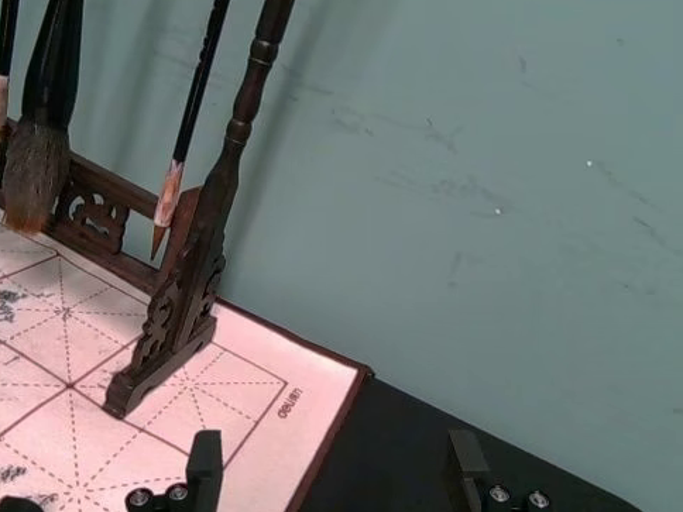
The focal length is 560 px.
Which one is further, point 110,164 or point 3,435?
point 110,164

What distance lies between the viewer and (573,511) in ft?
1.173

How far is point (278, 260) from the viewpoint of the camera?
0.419 meters

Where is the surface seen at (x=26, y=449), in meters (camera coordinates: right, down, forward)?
(-0.152, 0.093, 0.254)

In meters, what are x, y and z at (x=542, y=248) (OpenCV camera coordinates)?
(0.132, -0.004, 0.373)

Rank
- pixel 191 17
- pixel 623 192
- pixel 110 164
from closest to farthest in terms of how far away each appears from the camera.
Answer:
pixel 623 192 < pixel 191 17 < pixel 110 164

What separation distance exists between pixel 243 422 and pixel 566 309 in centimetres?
22.5

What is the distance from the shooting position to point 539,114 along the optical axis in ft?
1.149

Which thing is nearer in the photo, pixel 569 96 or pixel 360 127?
pixel 569 96

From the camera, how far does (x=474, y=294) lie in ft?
1.288

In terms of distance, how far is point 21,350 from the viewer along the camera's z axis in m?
0.305

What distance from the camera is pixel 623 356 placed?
380mm

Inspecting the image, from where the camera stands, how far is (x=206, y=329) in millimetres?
358

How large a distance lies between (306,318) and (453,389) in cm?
12.2

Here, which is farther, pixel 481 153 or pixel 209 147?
pixel 209 147

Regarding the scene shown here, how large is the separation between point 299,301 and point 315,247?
0.045m

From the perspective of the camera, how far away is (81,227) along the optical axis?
1.061 ft

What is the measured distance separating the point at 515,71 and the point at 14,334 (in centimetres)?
33.9

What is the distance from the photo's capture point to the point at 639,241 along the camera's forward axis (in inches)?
14.08

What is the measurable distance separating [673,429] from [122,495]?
35.5cm

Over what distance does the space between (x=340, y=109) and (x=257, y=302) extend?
15.9 cm

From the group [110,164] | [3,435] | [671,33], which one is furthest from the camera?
[110,164]

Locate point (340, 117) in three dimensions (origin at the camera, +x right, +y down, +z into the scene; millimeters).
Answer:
(-1, -94, 380)
